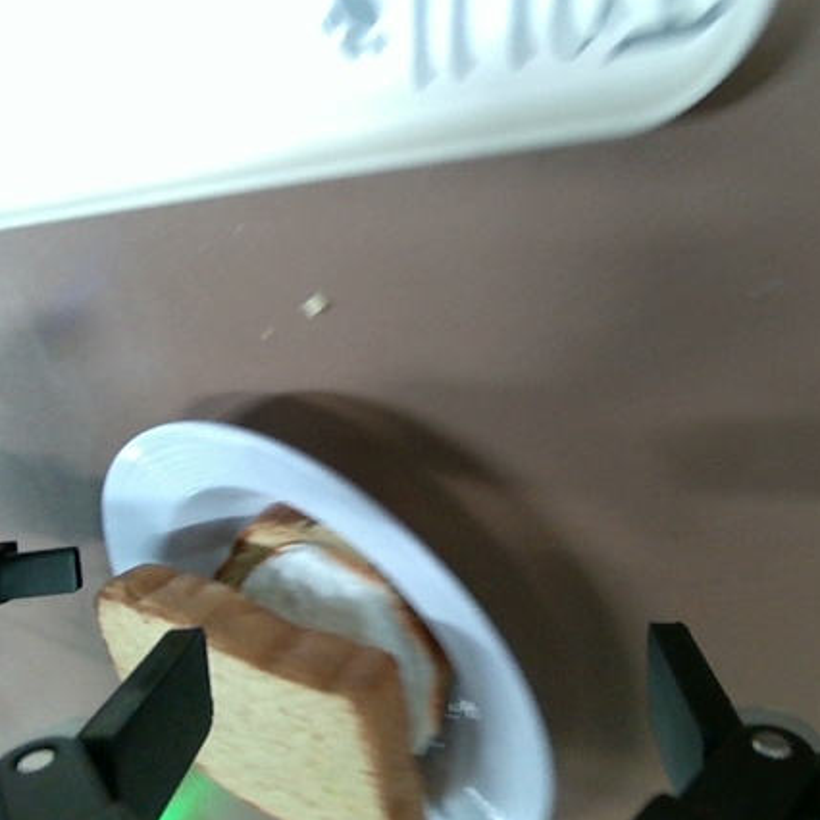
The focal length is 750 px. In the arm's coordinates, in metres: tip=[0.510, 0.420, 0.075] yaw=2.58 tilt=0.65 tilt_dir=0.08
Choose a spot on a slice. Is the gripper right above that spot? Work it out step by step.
Slice: at (307, 742)
Where the gripper would land: (575, 460)
Offset right in the image ≈ -0.053 m
Offset up in the image ≈ -0.081 m
Image right, in the arm's axes = (cos(yaw), sin(yaw)) = (cos(2.58), sin(2.58)) = (-0.846, 0.533)
Image up, in the arm's axes = (-sin(yaw), cos(yaw)) = (-0.533, -0.846)
Move = offset right × image right + offset up × image up = -0.053 × (-0.846, 0.533) + (-0.081) × (-0.533, -0.846) = (0.088, 0.040) m
Goal = tip + move = (0.510, 0.420) + (0.088, 0.040) = (0.598, 0.460) m
Distance to move = √(0.088² + 0.040²) = 0.097 m
Lined up (within 0.02 m)? 0.097 ≥ 0.02, so no
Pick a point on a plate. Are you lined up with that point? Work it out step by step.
Plate: at (187, 486)
Where the gripper would land: (575, 460)
Offset right in the image ≈ -0.142 m
Offset up in the image ≈ -0.042 m
Image right, in the arm's axes = (cos(yaw), sin(yaw)) = (cos(2.58), sin(2.58)) = (-0.846, 0.533)
Image up, in the arm's axes = (-sin(yaw), cos(yaw)) = (-0.533, -0.846)
Move = offset right × image right + offset up × image up = -0.142 × (-0.846, 0.533) + (-0.042) × (-0.533, -0.846) = (0.143, -0.040) m
Goal = tip + move = (0.510, 0.420) + (0.143, -0.040) = (0.653, 0.380) m
Distance to move = √(0.143² + (-0.040)²) = 0.148 m
Lined up (within 0.02 m)? 0.148 ≥ 0.02, so no
